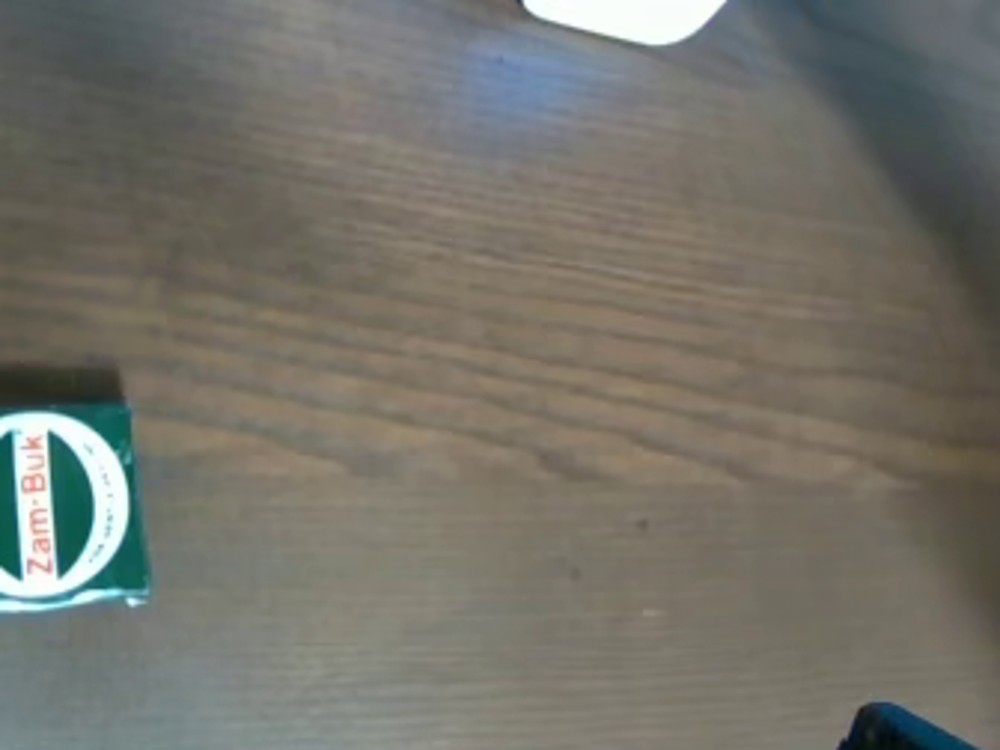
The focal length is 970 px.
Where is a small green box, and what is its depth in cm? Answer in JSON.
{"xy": [37, 507], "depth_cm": 29.4}
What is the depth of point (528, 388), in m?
0.388
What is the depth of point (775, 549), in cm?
41.7
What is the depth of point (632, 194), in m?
0.421
